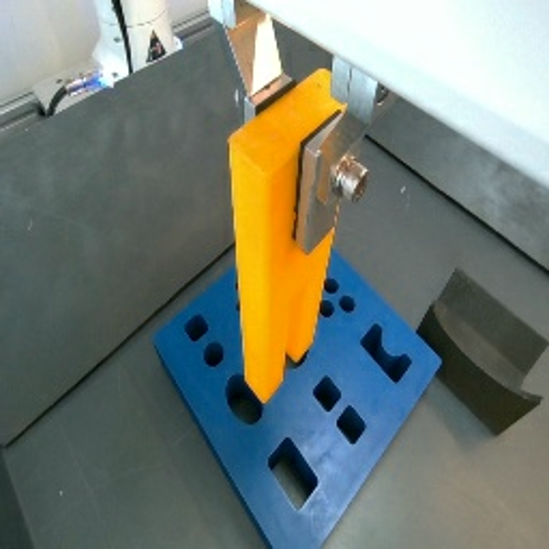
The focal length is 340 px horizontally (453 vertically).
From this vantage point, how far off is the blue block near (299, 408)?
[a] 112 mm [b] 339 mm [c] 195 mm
[b] 339 mm
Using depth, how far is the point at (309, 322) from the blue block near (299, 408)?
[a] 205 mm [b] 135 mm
[b] 135 mm
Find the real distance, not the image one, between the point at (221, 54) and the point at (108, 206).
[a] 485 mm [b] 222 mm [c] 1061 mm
[b] 222 mm
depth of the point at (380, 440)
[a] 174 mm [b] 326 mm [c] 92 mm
[b] 326 mm
